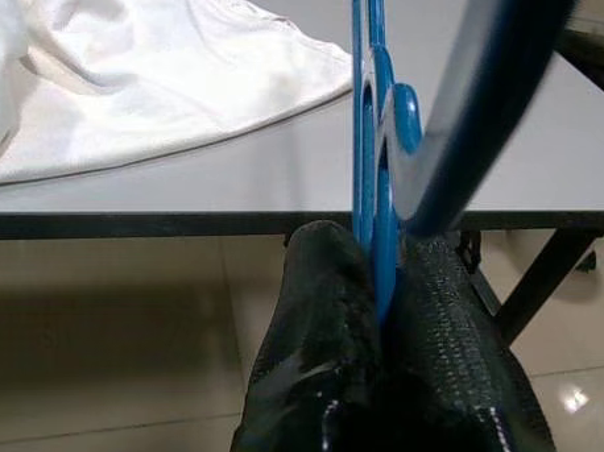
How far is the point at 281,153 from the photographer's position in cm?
31.2

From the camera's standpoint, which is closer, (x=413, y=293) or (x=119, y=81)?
(x=413, y=293)

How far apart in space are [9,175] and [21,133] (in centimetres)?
2.3

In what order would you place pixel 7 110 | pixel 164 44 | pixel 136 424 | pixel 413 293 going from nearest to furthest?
pixel 413 293 < pixel 7 110 < pixel 164 44 < pixel 136 424

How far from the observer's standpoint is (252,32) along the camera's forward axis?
0.372 metres

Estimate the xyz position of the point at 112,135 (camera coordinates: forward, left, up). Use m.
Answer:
(0.267, 0.093, 0.045)

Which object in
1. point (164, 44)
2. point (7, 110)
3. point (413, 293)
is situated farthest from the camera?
point (164, 44)

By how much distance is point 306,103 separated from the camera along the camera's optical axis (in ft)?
1.124

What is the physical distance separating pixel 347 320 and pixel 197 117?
249mm

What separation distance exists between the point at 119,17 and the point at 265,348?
29.5cm

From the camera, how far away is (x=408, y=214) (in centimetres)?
6.3

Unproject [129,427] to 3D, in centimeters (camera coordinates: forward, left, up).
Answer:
(84.0, 26.3, -31.0)

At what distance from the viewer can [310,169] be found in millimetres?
307

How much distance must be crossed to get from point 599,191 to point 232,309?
2.413 feet

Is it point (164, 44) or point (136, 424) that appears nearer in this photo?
point (164, 44)

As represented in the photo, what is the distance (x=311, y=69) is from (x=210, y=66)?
0.224 ft

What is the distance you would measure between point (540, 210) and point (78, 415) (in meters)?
0.773

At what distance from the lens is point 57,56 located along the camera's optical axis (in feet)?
0.931

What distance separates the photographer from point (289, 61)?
0.356m

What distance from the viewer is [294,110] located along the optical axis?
338 millimetres

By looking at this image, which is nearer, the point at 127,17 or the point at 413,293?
the point at 413,293

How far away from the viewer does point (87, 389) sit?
868 mm

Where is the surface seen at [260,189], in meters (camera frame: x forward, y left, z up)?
(0.286, 0.022, 0.020)
